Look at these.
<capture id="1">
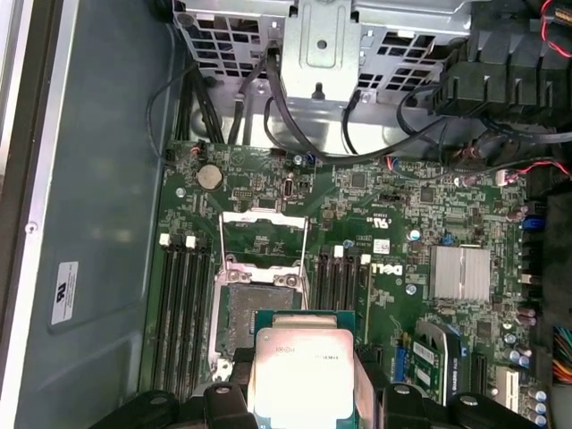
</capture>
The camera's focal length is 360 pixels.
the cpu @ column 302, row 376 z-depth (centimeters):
14.7
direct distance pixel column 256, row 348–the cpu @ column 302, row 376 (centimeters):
2.3
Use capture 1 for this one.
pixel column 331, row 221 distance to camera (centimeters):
29.3
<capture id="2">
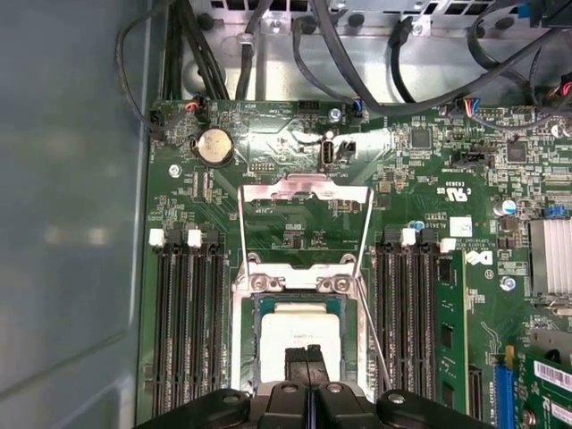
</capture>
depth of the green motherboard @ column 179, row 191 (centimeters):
20.8
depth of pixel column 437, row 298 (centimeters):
19.5
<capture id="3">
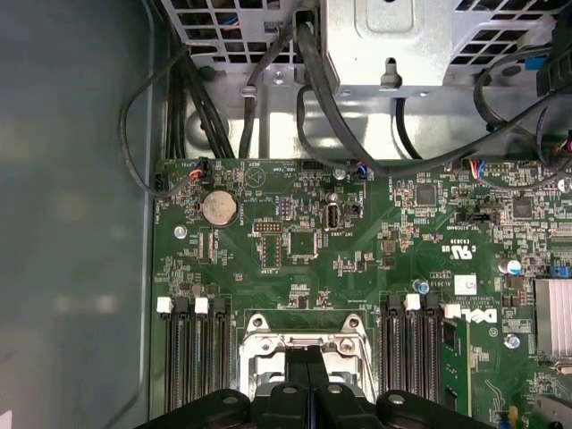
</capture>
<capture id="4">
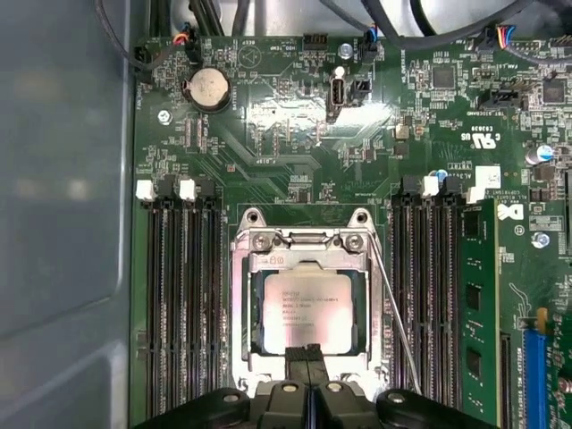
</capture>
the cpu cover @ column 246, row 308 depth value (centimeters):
17.9
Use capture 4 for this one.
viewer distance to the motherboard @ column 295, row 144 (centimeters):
18.4
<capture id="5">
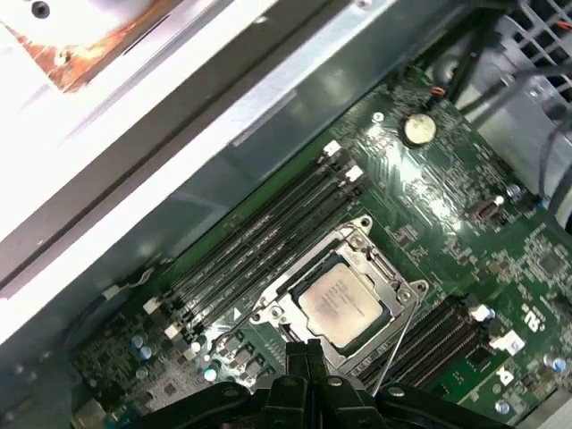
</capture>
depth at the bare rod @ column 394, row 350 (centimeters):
22.7
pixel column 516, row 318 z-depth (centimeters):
22.9
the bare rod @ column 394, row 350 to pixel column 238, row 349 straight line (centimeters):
10.1
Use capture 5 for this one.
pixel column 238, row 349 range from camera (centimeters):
23.0
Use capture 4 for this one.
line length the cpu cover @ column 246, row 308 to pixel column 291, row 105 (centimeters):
10.7
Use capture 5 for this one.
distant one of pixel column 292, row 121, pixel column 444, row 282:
pixel column 444, row 282
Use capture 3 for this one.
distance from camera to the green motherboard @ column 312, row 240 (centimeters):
21.0
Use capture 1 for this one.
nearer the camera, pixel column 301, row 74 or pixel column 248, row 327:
pixel column 301, row 74
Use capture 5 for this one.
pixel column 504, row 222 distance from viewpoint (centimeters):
22.6
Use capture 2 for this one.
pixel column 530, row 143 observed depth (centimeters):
21.3
